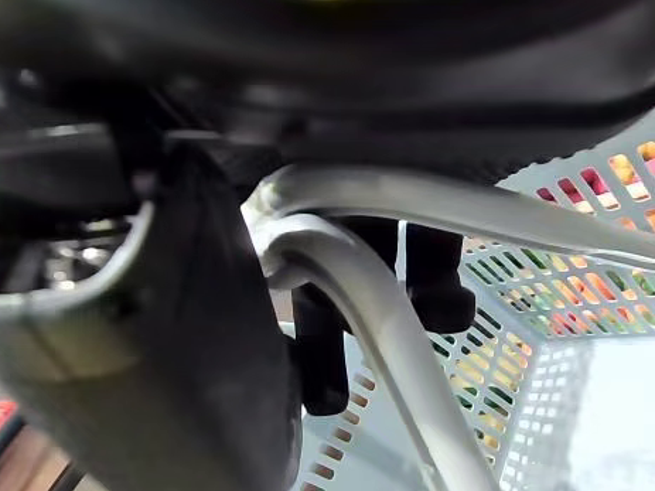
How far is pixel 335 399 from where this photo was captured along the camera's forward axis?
0.349 ft

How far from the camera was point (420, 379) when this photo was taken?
0.272ft

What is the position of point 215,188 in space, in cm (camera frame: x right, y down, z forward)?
(-1.5, -0.8, 6.1)

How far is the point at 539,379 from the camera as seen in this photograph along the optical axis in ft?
1.17

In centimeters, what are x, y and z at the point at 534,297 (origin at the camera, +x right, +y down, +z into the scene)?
(17.7, 4.5, 34.9)

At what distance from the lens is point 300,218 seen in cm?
8.5

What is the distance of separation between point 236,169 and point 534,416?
367mm

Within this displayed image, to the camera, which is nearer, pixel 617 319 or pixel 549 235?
pixel 549 235

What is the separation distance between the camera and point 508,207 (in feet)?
0.28

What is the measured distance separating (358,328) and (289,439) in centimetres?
2.5

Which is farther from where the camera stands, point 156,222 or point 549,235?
point 549,235

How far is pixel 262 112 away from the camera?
54 millimetres

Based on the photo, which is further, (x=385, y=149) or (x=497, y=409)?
(x=497, y=409)

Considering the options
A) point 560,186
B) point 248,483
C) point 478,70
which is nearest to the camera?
point 478,70

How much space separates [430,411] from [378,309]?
2.3 cm

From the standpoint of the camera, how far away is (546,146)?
6.2 cm

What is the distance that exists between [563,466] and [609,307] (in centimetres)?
12.8

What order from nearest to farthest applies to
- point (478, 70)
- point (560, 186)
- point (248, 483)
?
point (478, 70) < point (248, 483) < point (560, 186)

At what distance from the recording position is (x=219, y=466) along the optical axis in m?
0.07

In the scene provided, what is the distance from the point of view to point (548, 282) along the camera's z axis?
330 millimetres

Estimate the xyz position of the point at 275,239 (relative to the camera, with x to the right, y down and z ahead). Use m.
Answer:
(-0.010, -0.001, 0.086)
